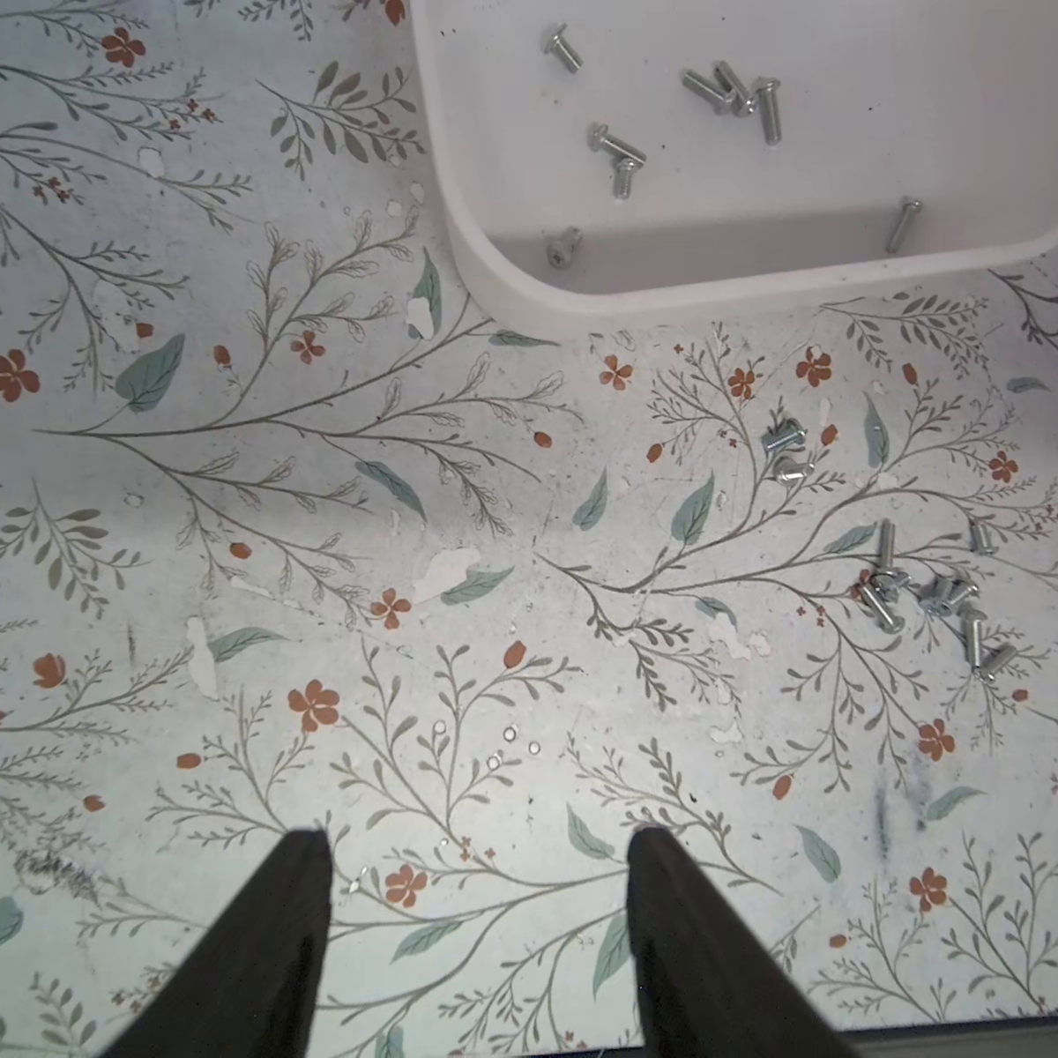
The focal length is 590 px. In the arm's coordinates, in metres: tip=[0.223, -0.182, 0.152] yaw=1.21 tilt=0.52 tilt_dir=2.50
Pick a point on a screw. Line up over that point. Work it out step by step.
Screw: pixel (555, 46)
Spot straight below the gripper: (438, 667)
Error right in the image: about 0.050 m
Error up in the image: about 0.242 m
Image right, in the arm's axes = (cos(yaw), sin(yaw)) = (cos(1.21), sin(1.21)) = (0.353, 0.936)
Image up, in the arm's axes = (-sin(yaw), cos(yaw)) = (-0.936, 0.353)
Move = error right * image right + error up * image up = 0.050 * (0.353, 0.936) + 0.242 * (-0.936, 0.353) = (-0.209, 0.132) m
Target = tip + move = (0.223, -0.182) + (-0.209, 0.132) = (0.014, -0.050) m
Distance to move = sqrt((-0.209)^2 + 0.132^2) = 0.247 m
Already lined up (within 0.02 m)? 0.247 >= 0.02, so no
